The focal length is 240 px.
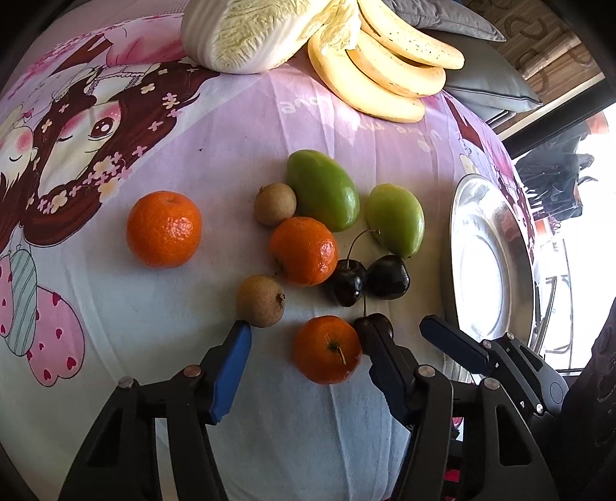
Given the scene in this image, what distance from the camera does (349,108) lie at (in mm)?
185

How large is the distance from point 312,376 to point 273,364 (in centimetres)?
2.3

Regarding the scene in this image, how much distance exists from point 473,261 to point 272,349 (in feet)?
0.719

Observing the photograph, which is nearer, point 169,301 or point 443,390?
point 443,390

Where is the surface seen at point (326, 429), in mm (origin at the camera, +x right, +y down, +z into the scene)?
(12, 101, 120)

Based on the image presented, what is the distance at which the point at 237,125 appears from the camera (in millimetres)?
139

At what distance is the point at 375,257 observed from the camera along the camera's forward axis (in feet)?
0.516

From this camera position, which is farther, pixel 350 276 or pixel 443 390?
pixel 350 276

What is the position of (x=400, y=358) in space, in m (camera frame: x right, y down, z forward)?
(0.037, 0.037, 0.084)

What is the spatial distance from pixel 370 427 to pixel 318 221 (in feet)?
0.455

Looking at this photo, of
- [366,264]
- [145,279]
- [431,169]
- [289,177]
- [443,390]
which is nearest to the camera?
[443,390]

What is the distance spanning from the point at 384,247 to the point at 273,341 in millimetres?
94

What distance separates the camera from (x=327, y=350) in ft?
0.356

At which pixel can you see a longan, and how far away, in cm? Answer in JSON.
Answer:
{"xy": [260, 301], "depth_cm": 10.9}

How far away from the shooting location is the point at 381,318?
0.135 m

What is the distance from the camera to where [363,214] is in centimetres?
16.0

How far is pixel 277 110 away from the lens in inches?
5.95

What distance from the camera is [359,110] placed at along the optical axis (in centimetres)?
19.0

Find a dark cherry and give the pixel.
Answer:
(379, 322)
